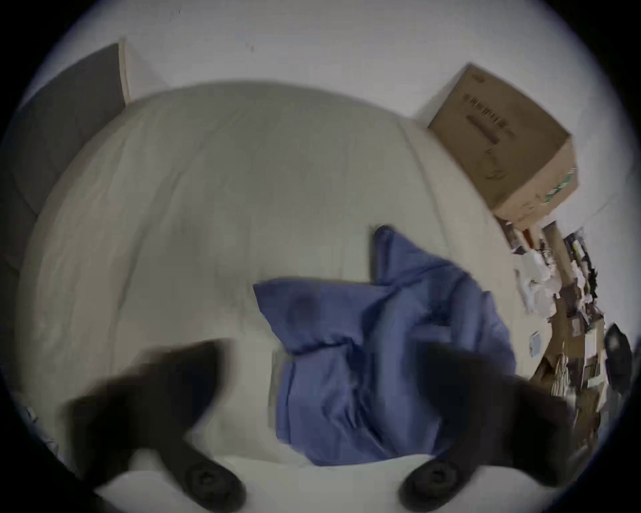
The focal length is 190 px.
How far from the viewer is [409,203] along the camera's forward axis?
1.057 ft

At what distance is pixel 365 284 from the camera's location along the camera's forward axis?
0.685 feet

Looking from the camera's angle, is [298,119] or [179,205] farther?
[298,119]

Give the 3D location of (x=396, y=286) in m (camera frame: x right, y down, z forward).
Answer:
(0.088, 0.034, 0.209)

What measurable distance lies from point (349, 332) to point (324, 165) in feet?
0.880

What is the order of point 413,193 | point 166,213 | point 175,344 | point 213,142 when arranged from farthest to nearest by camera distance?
point 413,193 → point 213,142 → point 166,213 → point 175,344

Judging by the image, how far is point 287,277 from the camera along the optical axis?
199 mm

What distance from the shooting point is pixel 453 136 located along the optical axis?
24.44 inches

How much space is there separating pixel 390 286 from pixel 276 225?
15.4cm

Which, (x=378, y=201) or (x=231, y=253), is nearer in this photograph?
(x=231, y=253)

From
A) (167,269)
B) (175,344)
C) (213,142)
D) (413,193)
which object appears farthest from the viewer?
(413,193)

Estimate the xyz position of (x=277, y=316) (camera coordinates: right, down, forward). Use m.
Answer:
(-0.041, 0.057, 0.172)

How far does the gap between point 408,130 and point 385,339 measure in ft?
2.464

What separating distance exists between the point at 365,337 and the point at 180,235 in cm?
23.3

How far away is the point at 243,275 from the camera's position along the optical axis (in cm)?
18.7

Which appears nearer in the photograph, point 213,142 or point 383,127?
point 213,142

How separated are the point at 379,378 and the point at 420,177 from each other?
0.432 m

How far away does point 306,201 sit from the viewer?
254 mm

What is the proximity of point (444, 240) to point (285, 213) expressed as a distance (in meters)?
0.286

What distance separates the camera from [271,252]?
207 mm

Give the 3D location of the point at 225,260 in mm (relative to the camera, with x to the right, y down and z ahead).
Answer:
(-102, 3, 188)

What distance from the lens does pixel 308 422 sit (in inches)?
5.25

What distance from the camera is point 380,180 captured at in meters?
0.330
